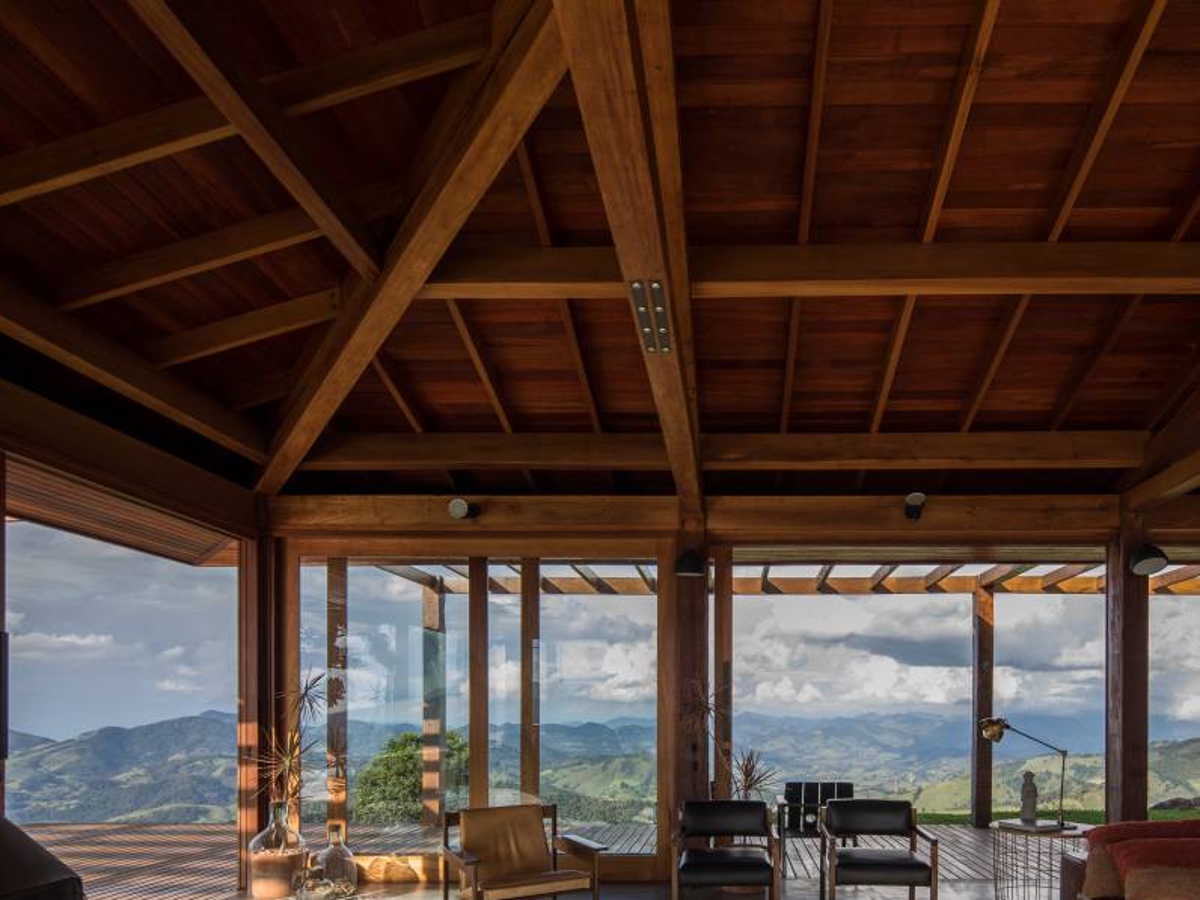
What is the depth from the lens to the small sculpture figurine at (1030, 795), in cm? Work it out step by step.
Edges: (1030, 770), (1028, 826)
Real size across the line of sight ≈ 33.8 cm
Apparent size = √((1030 - 1028)² + (826 - 770)²) = 56 px
Focal length ≈ 1050 px
Depth = focal length · real size / apparent size = 1050 · 33.8 / 56 = 633.8 cm
